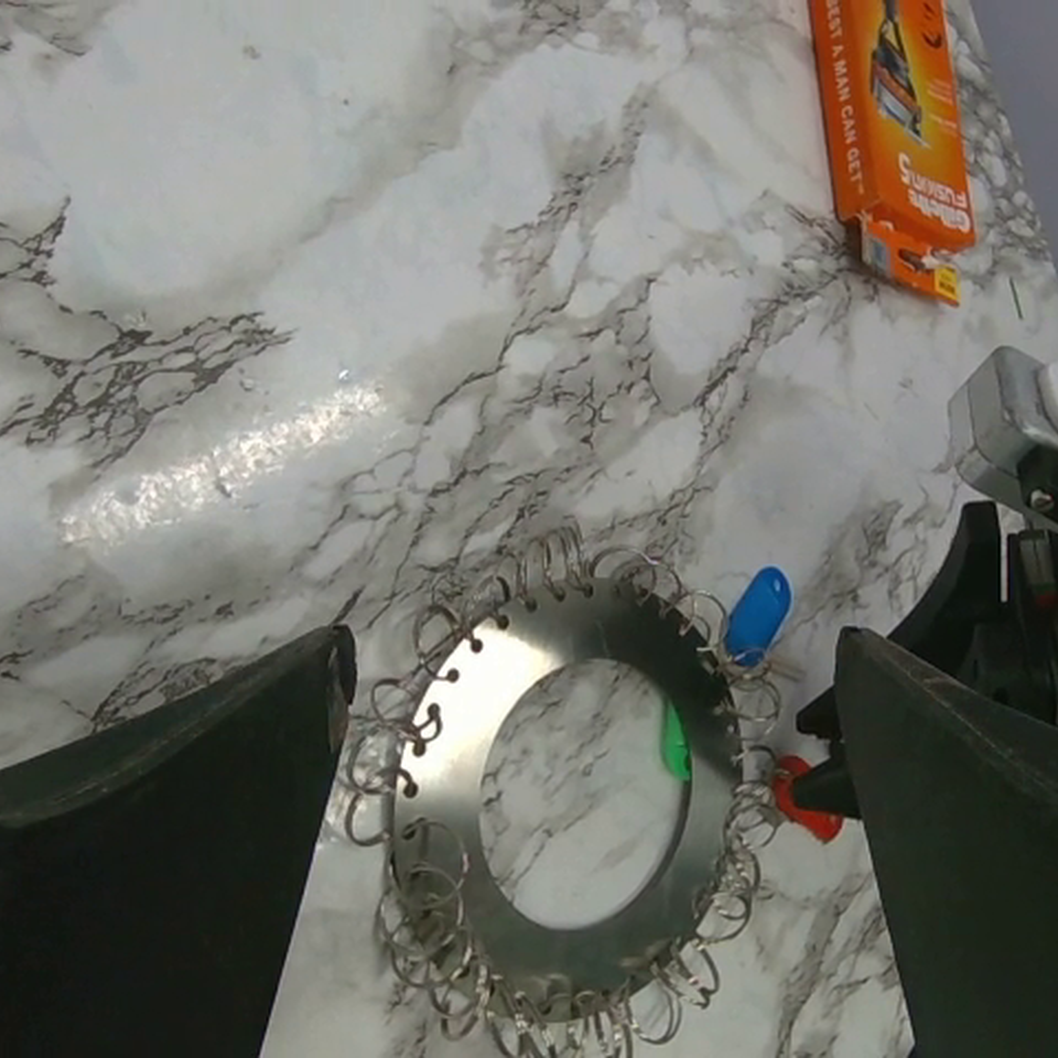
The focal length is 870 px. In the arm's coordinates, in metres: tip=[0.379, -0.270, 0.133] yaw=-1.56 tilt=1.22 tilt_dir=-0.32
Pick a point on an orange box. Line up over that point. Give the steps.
Orange box: at (882, 49)
Where the gripper would land: (330, 680)
Offset right in the picture ≈ 0.251 m
Offset up in the picture ≈ 0.326 m
Picture right, in the arm's axes = (cos(yaw), sin(yaw)) = (cos(-1.56), sin(-1.56)) = (0.011, -1.000)
Picture up, in the arm's axes = (-sin(yaw), cos(yaw)) = (1.000, 0.011)
Move = offset right × picture right + offset up × picture up = 0.251 × (0.011, -1.000) + 0.326 × (1.000, 0.011) = (0.329, -0.247) m
New position = tip + move = (0.379, -0.270) + (0.329, -0.247) = (0.708, -0.517) m
Length of the move = √(0.329² + (-0.247)²) = 0.411 m
Lined up before the move (within 0.02 m)? 0.411 ≥ 0.02, so no
